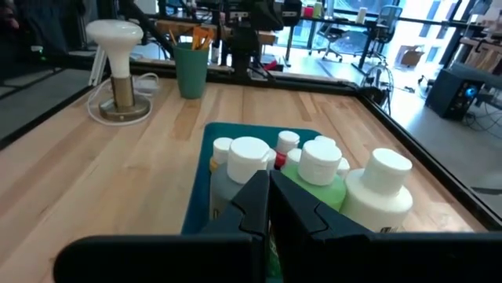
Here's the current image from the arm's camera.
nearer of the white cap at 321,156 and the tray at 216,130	the white cap
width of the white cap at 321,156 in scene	2.5 cm
